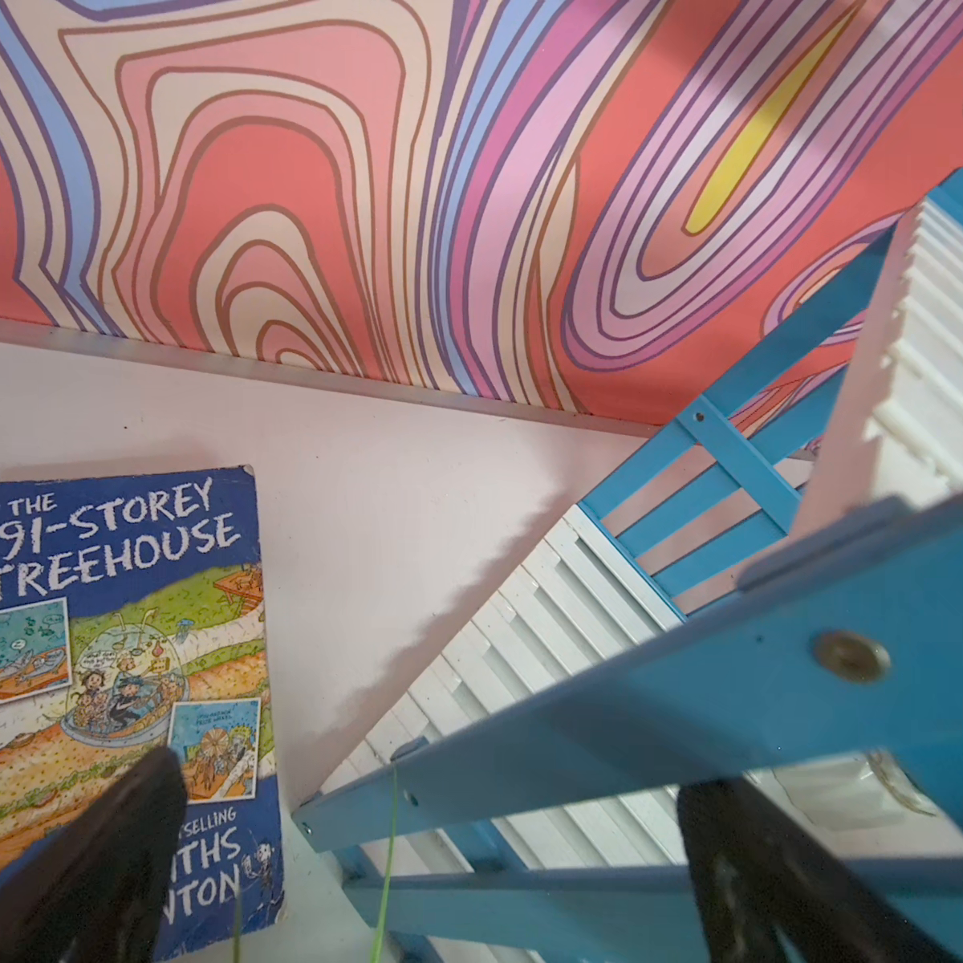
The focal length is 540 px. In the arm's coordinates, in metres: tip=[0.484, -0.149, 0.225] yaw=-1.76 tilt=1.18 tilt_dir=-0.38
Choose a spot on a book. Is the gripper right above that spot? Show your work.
Book: at (102, 667)
Spot straight below the gripper: (247, 863)
Gap right in the picture: about -0.075 m
Gap up in the picture: about 0.066 m
Picture right, in the arm's axes = (cos(yaw), sin(yaw)) = (cos(-1.76), sin(-1.76)) = (-0.188, -0.982)
Picture up, in the arm's axes = (-sin(yaw), cos(yaw)) = (0.982, -0.188)
Move = gap right * picture right + gap up * picture up = -0.075 * (-0.188, -0.982) + 0.066 * (0.982, -0.188) = (0.079, 0.061) m
Goal = tip + move = (0.484, -0.149) + (0.079, 0.061) = (0.563, -0.088) m
Length of the move = sqrt(0.079^2 + 0.061^2) = 0.100 m
Lined up (within 0.02 m)? 0.100 >= 0.02, so no
